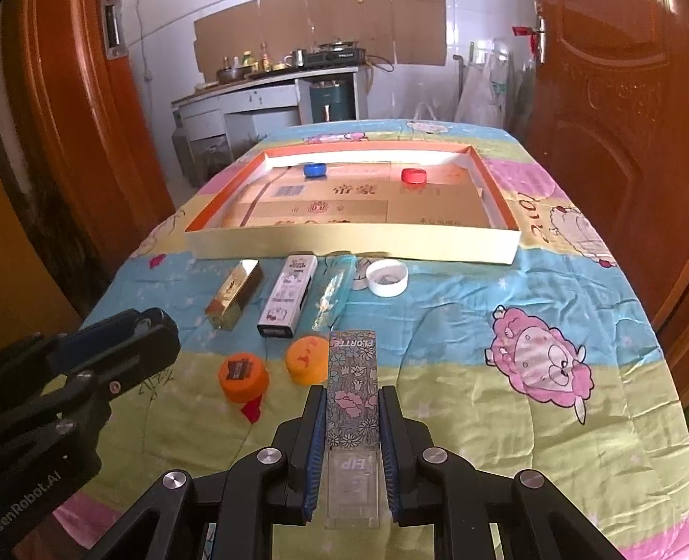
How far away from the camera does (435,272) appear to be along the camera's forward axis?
23.8 cm

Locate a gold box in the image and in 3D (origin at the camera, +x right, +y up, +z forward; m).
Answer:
[236, 296], at (-0.080, -0.011, 0.224)

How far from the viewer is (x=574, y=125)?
616 mm

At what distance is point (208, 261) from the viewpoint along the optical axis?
0.946ft

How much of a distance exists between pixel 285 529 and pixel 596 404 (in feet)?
0.638

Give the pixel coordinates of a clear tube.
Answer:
[333, 291]

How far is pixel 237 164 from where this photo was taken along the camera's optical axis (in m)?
0.510

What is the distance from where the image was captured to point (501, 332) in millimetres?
190

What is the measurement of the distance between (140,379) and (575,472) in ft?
0.715

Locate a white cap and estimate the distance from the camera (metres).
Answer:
(387, 278), 0.233 metres

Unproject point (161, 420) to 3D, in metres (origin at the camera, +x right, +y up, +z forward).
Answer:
(-0.120, -0.087, 0.164)

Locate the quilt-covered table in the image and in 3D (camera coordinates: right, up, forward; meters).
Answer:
(463, 291), at (0.086, -0.007, 0.218)

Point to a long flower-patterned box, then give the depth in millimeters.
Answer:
[353,388], 113 millimeters

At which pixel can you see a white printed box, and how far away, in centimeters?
[290, 296], 22.4 centimeters

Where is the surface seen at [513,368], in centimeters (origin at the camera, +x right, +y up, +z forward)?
(10.4, -5.2, 16.8)

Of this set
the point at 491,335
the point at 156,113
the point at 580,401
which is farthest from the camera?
the point at 156,113

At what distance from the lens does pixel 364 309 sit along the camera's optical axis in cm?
21.9

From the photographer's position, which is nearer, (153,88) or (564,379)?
(564,379)

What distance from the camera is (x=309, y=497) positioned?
0.219ft

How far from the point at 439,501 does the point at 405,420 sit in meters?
0.035

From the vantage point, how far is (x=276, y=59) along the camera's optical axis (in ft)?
5.890

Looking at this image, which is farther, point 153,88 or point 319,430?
point 153,88

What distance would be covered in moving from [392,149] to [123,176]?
0.354 metres
